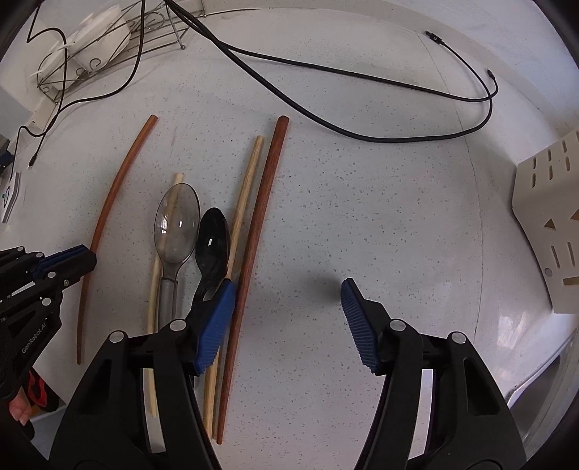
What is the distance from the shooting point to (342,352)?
12.0 centimetres

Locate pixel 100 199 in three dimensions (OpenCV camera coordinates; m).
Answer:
(-0.162, -0.025, 0.140)

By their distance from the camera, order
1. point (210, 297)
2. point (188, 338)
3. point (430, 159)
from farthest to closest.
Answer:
1. point (430, 159)
2. point (210, 297)
3. point (188, 338)

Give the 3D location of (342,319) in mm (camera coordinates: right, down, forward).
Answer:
(33, 55, 124)

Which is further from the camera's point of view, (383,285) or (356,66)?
(356,66)

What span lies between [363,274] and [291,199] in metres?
0.064

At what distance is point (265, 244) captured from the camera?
0.433ft

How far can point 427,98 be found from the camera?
15.3 cm

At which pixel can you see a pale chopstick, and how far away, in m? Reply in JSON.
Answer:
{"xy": [245, 188], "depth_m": 0.136}

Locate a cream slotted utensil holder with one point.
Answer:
[543, 224]

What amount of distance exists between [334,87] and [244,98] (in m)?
0.074

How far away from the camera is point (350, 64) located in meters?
0.159

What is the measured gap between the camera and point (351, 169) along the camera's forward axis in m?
0.140

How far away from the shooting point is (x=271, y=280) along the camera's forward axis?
12.8cm

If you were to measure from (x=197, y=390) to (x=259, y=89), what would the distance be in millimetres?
231

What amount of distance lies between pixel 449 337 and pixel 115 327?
0.210m

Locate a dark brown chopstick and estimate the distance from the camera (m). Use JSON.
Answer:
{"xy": [268, 188], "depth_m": 0.135}

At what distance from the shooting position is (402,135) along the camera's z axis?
5.70 inches

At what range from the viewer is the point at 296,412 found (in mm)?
112
